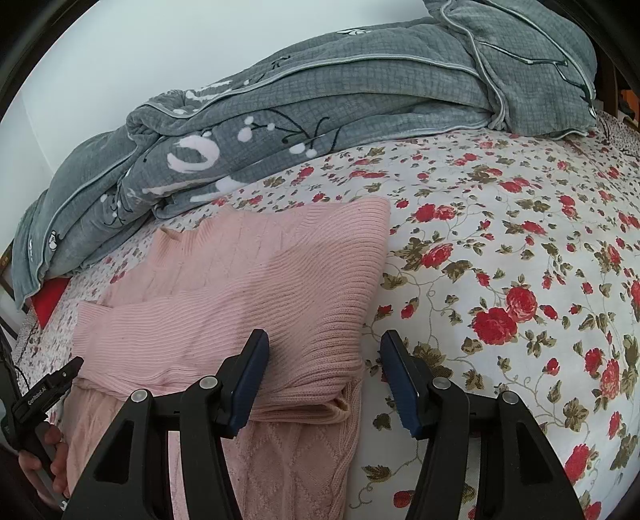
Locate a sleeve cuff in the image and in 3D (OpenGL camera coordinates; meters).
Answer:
(336, 408), at (0.005, -0.054, -0.088)

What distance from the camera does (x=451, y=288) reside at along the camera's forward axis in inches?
4.77

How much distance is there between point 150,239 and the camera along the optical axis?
35.2 centimetres

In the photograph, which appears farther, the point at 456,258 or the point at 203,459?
the point at 456,258

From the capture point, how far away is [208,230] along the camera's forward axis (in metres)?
0.261

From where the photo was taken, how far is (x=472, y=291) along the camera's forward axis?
0.115 meters

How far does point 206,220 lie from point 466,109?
391 millimetres

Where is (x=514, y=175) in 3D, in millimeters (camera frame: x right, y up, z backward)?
(189, 97, -178)

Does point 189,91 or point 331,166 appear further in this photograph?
point 189,91

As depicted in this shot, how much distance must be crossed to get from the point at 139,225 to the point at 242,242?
0.409 meters

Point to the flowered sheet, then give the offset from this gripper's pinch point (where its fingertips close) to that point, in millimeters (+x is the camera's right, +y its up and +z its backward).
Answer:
(520, 260), offset (117, 44, 15)

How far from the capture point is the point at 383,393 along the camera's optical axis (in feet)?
0.316

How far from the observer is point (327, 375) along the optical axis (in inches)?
3.55

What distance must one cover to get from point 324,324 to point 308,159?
0.271 m

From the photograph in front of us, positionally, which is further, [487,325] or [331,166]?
[331,166]

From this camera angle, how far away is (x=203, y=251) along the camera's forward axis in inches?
9.46

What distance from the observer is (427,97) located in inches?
9.80

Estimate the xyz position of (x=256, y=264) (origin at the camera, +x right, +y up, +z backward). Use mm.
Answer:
(-52, 6, -184)

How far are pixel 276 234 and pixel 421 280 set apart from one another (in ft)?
0.425
